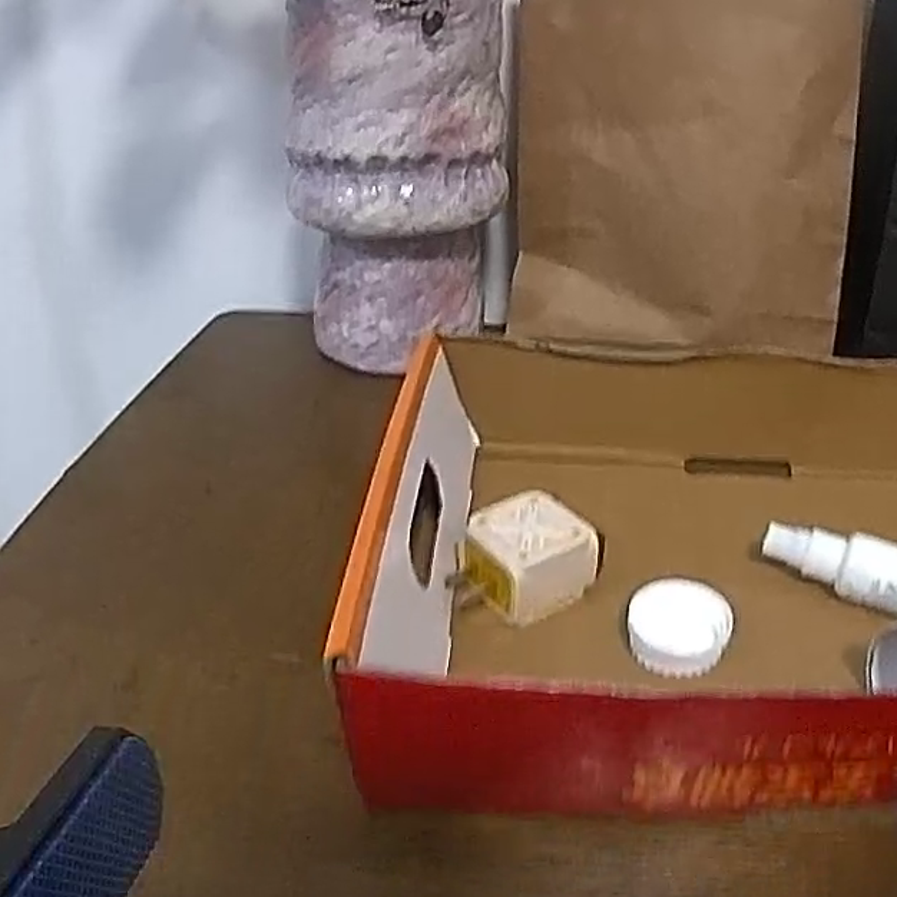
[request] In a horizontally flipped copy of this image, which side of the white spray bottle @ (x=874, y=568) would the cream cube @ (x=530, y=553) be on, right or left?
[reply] right
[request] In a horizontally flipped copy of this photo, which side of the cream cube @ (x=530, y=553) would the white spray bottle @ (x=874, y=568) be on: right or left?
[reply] left
